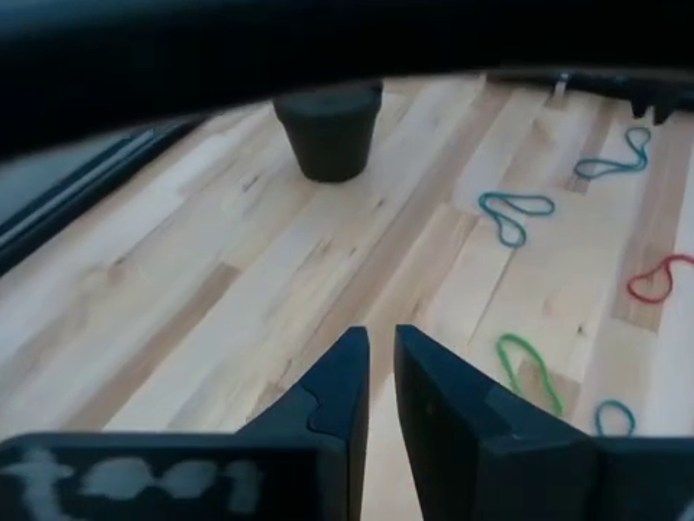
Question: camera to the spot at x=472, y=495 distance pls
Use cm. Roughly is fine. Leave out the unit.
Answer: 6

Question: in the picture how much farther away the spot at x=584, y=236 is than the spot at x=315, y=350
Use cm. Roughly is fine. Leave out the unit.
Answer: 7

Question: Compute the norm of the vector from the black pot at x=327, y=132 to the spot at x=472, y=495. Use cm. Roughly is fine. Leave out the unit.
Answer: 45

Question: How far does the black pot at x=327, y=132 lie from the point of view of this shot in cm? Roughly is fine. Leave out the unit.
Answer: 48

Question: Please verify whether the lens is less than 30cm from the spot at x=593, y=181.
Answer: no

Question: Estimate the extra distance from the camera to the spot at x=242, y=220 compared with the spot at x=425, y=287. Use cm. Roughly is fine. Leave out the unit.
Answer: 8

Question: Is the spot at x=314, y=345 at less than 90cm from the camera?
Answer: yes

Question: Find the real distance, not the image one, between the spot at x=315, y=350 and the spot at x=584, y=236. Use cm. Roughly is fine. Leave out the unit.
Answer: 29

